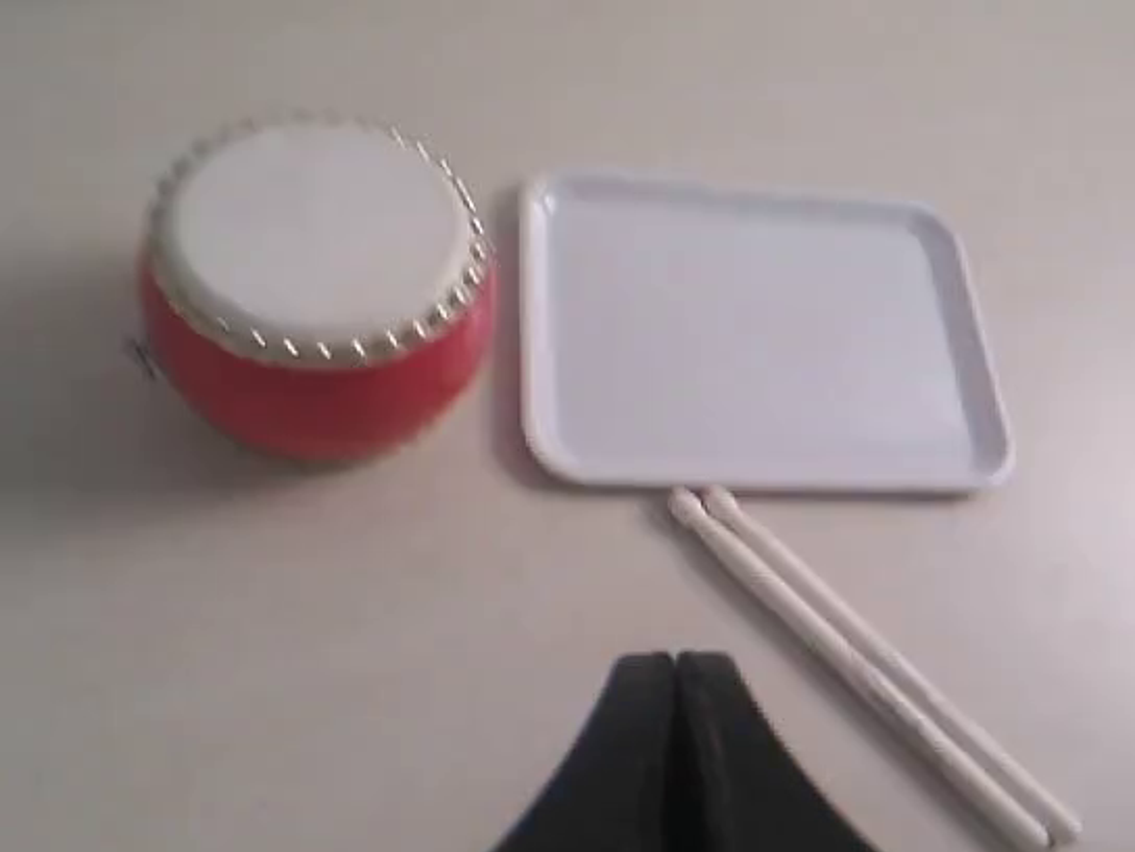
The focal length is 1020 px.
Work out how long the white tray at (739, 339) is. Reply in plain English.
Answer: Estimated 10.0 inches.
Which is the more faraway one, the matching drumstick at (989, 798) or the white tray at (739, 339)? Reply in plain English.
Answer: Looks like the white tray.
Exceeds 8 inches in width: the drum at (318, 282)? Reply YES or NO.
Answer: NO
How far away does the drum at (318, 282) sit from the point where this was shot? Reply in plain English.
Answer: Roughly 14.4 inches.
